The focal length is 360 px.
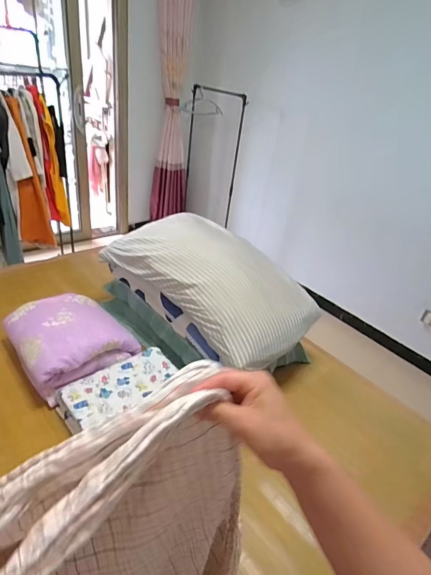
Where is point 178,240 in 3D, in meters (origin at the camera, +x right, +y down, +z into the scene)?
(-0.127, -0.158, 1.229)

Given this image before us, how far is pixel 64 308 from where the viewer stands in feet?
3.954

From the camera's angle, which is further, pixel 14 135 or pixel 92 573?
pixel 14 135

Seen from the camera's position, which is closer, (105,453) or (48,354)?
(105,453)

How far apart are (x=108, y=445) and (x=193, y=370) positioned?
0.114 m

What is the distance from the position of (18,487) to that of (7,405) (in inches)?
30.12

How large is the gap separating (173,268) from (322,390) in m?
0.717

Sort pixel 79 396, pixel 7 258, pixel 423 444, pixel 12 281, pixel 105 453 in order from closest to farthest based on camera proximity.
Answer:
1. pixel 105 453
2. pixel 79 396
3. pixel 423 444
4. pixel 12 281
5. pixel 7 258

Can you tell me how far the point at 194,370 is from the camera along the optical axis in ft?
1.266

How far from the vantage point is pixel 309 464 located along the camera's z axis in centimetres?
33.7

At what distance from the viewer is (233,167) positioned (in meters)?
2.783

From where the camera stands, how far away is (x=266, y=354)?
105.6 centimetres

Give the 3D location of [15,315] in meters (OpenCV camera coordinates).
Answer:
(-0.650, 0.090, 1.176)

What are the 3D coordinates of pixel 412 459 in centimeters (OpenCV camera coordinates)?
(56.9, 49.8, 104.9)

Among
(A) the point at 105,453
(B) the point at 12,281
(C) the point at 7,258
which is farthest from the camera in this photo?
(C) the point at 7,258

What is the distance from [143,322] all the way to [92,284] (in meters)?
0.474

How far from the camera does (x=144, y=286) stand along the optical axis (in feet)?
4.163

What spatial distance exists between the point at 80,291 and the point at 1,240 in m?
0.739

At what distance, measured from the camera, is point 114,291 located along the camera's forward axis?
146.0 cm

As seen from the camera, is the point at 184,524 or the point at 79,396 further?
the point at 79,396

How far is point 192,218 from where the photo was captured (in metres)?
1.447

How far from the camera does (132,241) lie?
1.274 metres

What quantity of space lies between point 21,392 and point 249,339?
2.234 feet
